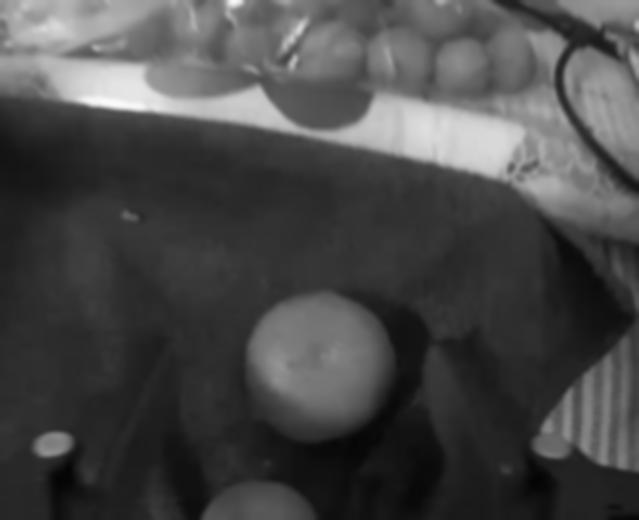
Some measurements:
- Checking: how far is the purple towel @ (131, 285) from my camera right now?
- The depth is 0.152 m.
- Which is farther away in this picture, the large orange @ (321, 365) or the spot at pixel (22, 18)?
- Looks like the spot at pixel (22, 18).
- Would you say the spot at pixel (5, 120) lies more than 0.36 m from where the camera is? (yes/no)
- No
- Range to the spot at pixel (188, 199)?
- Around 0.154 m.
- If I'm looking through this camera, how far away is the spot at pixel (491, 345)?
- It's about 0.119 m away.
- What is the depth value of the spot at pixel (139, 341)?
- The spot at pixel (139, 341) sits about 0.144 m away.
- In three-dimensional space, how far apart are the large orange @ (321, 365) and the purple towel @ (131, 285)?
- ~0.071 m
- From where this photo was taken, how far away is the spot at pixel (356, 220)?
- Roughly 0.141 m from the viewpoint.
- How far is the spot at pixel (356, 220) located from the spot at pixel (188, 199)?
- About 0.054 m apart.
